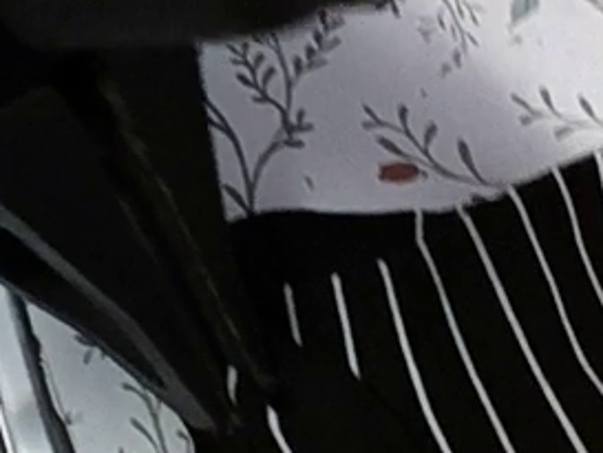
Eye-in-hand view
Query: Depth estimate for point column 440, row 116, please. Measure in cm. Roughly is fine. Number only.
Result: 20
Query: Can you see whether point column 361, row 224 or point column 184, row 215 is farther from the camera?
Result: point column 361, row 224
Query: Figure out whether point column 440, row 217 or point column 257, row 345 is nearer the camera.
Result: point column 257, row 345
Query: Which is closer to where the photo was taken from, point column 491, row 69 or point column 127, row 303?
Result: point column 127, row 303
